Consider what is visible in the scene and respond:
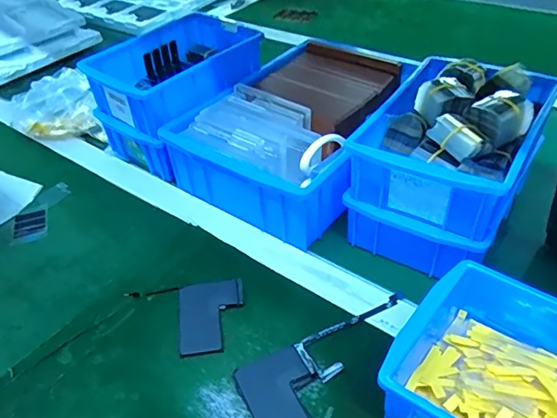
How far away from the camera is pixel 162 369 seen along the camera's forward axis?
383 mm

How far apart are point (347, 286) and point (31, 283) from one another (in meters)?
0.316

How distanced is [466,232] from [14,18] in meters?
1.061

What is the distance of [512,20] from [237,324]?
0.822m

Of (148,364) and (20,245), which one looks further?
(20,245)

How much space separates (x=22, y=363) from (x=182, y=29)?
0.483 metres

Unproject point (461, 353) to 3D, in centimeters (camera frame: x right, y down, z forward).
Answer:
(13.7, 10.9, 35.5)

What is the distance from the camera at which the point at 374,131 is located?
447 millimetres

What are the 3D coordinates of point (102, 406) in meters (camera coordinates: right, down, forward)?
(-0.139, 0.156, 0.357)

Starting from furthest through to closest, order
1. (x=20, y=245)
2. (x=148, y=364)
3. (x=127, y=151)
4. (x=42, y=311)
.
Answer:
(x=127, y=151) → (x=20, y=245) → (x=42, y=311) → (x=148, y=364)

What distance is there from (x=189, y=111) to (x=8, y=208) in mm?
253

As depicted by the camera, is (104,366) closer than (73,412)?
No

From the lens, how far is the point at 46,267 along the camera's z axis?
18.89 inches

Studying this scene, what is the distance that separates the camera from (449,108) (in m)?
0.435

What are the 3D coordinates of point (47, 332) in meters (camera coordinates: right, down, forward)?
(-0.210, 0.112, 0.413)

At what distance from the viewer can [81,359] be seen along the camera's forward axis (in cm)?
39.5

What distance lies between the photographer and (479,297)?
39.0cm

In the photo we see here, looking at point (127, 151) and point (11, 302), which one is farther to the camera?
point (127, 151)

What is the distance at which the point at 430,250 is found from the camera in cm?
43.2

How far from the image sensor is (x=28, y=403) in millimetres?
363

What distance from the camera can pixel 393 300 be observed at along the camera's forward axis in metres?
0.431

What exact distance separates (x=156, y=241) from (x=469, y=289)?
0.309m

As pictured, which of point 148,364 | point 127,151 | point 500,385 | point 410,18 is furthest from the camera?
point 410,18
